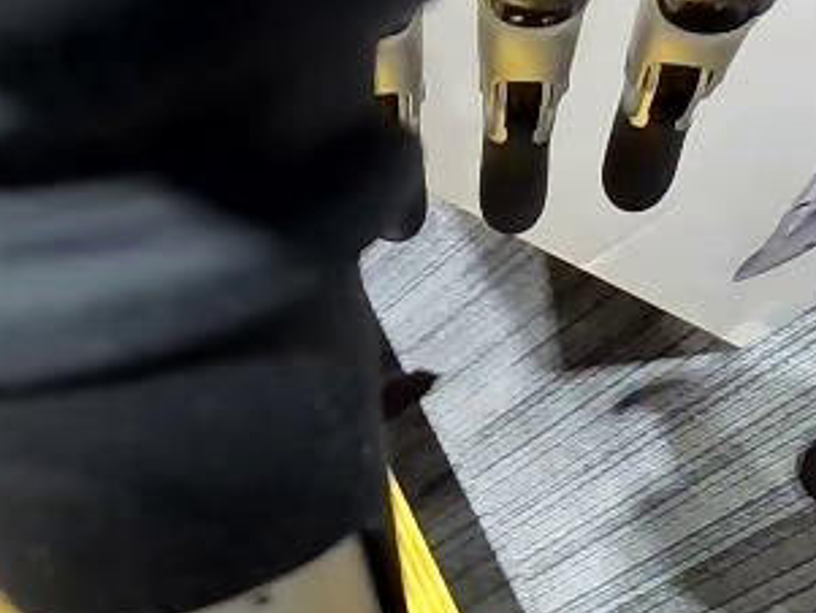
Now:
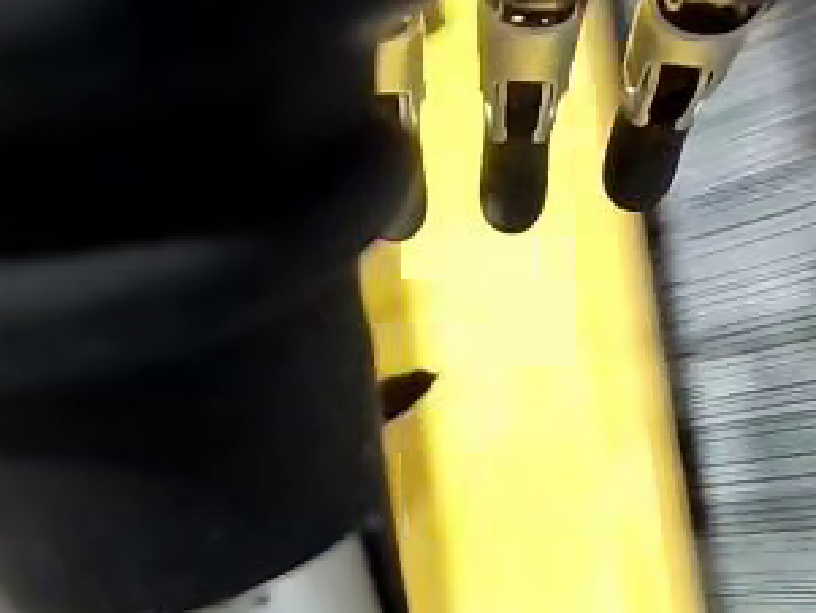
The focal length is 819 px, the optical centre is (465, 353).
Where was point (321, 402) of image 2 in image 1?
on the gripper
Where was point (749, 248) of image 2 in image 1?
[529, 467]
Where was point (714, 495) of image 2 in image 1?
out of view
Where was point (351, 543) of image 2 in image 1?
on the gripper
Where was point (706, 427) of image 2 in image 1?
out of view
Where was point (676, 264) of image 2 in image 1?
[475, 497]
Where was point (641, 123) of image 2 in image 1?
on the gripper
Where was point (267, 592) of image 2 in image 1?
on the gripper
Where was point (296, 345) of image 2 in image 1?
on the gripper
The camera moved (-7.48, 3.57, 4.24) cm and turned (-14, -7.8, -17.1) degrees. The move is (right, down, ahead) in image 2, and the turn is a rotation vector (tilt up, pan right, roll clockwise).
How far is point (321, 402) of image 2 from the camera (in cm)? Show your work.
In image 1: it moves with the camera, so can't triangulate
Depth ≈ 6.7 cm
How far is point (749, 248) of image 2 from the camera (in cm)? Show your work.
In image 1: (529, 467)
Lens distortion: small
Without the rotation = (529, 467) rotated by (14, 7.8, 17.1) degrees = (634, 300)
Shift in x = 634 - 749 = -115 px
Pixels from centre = 634 - 465 = 169 px
Depth = (focal length * move right - pixels from centre * move ahead) / shift = (819 * (-7.48) - 169 * 4.24) / (-115) = (-6126.12 - 716.56) / (-115) = -6842.68 / (-115) = 59.5 cm
